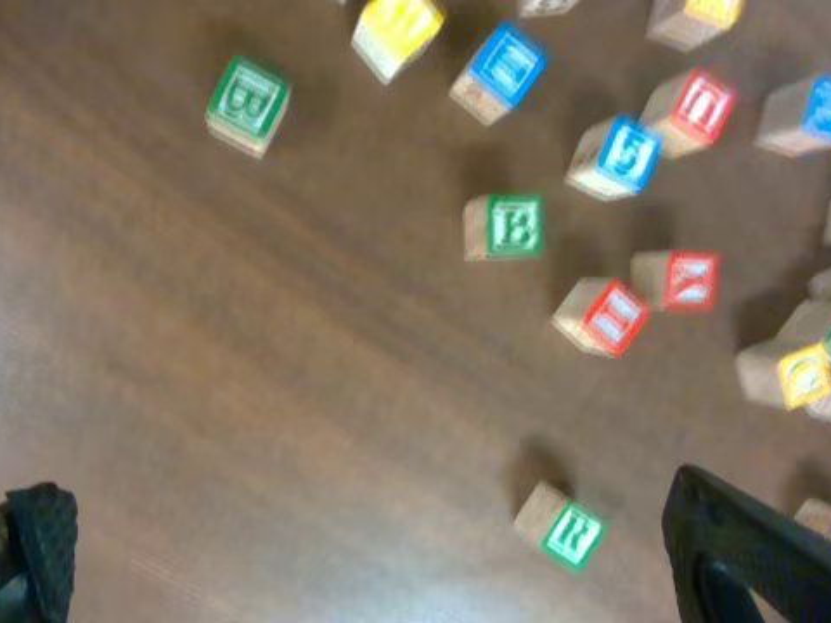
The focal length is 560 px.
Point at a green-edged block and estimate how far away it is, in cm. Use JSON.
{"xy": [516, 210], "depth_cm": 28.7}
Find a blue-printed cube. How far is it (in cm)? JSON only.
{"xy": [497, 78], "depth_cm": 28.1}
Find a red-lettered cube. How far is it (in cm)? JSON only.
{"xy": [689, 104], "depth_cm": 29.9}
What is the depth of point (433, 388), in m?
0.318
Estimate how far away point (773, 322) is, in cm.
35.0
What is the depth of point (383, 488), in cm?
31.6
